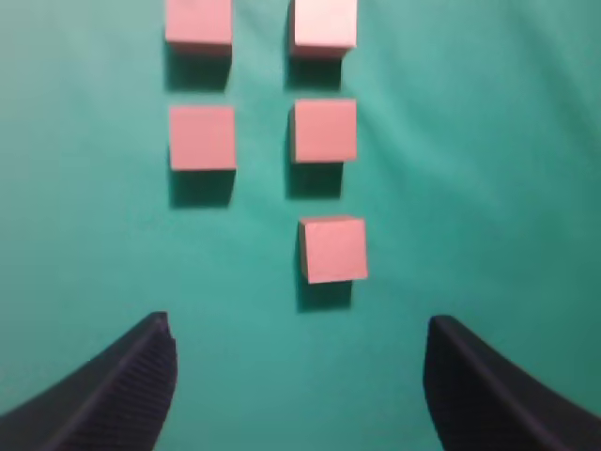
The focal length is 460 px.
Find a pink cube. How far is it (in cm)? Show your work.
Position in the image: (332, 243)
Edge pixels: (331, 217), (335, 281)
Size in the image = √((335 - 331)² + (281 - 217)²) = 64 px
True size ≈ 3.1 cm
Distance from the camera = focal length × true size / size in the image = 460 × 3.1 / 64 = 22.3 cm
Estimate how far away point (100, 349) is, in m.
0.24
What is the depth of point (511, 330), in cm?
27.1
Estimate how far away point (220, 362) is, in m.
0.25
